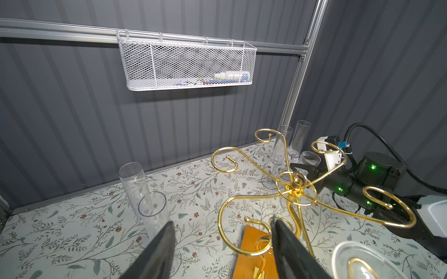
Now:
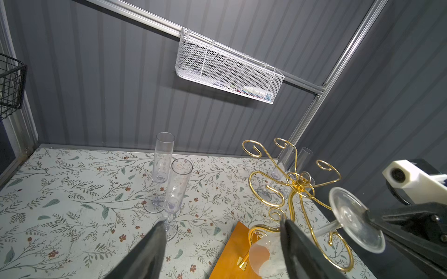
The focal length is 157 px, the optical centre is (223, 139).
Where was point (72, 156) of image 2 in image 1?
[50, 212]
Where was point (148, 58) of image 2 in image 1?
[93, 78]
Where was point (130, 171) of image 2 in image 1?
[118, 208]
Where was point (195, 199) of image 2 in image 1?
[196, 215]
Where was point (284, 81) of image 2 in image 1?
[259, 53]
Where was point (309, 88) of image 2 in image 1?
[290, 51]
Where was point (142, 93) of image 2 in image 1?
[103, 120]
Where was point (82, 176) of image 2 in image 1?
[64, 233]
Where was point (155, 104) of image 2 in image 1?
[123, 126]
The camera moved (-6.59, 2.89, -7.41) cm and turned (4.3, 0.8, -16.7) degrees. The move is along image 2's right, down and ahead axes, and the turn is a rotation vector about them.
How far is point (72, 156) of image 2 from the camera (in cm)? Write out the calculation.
Match in image 1: (50, 212)
Lens distortion: small, but non-square pixels can throw off triangulation
Depth by eye ≈ 54.1 cm
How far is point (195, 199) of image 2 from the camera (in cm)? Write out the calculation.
Match in image 1: (196, 215)
Lens distortion: small, but non-square pixels can throw off triangulation
Depth by eye ≈ 57.5 cm
